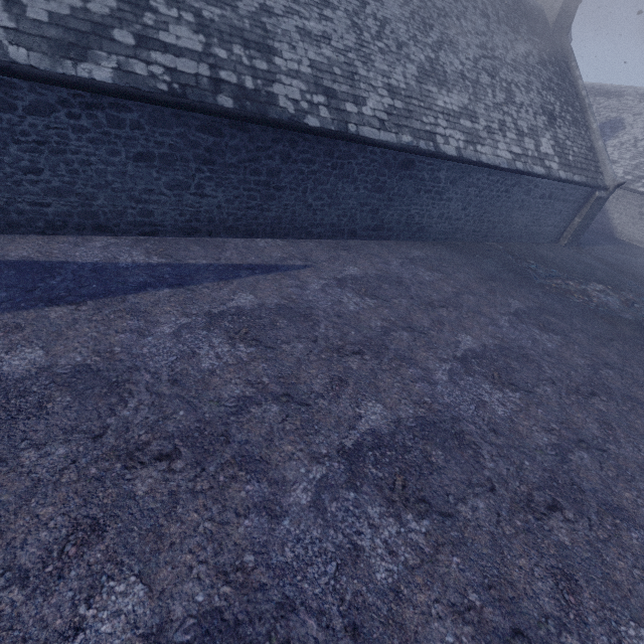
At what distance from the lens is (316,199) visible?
29.5 feet

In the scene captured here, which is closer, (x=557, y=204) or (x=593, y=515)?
(x=593, y=515)

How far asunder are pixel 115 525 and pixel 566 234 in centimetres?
2025

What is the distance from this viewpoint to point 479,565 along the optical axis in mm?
3305

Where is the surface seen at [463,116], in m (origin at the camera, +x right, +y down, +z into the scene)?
(4.68, -6.81, 10.65)

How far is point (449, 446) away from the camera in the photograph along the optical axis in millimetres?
4457

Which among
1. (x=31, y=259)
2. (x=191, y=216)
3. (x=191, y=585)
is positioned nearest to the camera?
(x=191, y=585)

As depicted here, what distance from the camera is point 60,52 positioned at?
5.43m

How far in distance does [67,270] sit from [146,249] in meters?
1.59

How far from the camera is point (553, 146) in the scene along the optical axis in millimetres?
13320

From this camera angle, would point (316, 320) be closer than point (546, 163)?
Yes

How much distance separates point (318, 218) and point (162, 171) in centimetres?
414

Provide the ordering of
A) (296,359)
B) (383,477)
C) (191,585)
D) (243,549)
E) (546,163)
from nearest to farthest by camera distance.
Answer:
(191,585)
(243,549)
(383,477)
(296,359)
(546,163)

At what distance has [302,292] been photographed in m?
7.02

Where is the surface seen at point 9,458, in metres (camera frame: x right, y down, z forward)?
(-3.09, 1.35, 3.19)

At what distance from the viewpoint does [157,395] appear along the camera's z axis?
4.12 meters

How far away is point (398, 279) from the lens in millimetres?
8664

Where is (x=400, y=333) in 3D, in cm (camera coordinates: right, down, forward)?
(160, 23, 652)

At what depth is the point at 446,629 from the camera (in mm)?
2822

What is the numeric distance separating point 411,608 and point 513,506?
1874mm

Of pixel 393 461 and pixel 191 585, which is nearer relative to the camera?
pixel 191 585

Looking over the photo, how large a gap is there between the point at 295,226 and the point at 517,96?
11.0 meters

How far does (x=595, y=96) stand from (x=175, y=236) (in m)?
35.7
